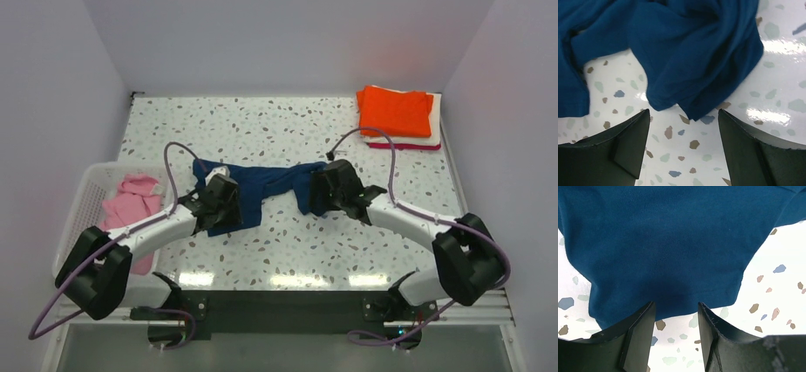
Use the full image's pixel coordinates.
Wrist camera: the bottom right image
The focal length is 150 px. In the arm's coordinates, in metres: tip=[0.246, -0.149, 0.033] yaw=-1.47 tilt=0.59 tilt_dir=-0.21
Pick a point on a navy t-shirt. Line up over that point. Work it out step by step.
Navy t-shirt: at (666, 244)
Going straight down, the gripper lands at: (673, 297)
Offset right in the picture ≈ -0.006 m
Offset up in the picture ≈ 0.057 m
Picture right, in the arm's axes = (cos(yaw), sin(yaw)) = (cos(-1.47), sin(-1.47)) = (0.101, -0.995)
Picture up, in the arm's axes = (-sin(yaw), cos(yaw)) = (0.995, 0.101)
Move = offset right × picture right + offset up × picture up = -0.006 × (0.101, -0.995) + 0.057 × (0.995, 0.101) = (0.056, 0.012) m
New position = tip + move = (0.246, -0.149) + (0.056, 0.012) = (0.302, -0.137) m
Length of the move = √(0.056² + 0.012²) = 0.057 m
Lined up already (within 0.02 m)? 0.057 ≥ 0.02, so no
